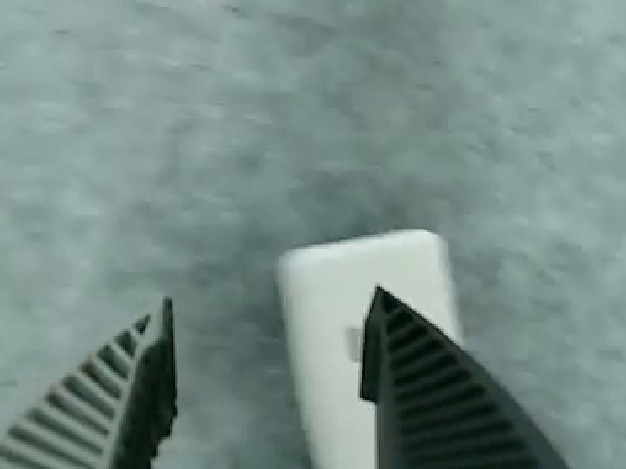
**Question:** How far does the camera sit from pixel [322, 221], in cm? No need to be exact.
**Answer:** About 17 cm.

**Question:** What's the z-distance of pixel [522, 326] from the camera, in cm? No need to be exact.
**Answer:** About 18 cm.

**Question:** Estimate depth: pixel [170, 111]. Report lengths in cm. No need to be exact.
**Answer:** About 17 cm.

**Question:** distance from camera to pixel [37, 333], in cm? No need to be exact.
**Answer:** About 16 cm.

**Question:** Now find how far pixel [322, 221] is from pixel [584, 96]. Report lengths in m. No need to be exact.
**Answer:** About 0.08 m.

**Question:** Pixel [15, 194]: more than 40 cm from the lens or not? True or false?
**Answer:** False.

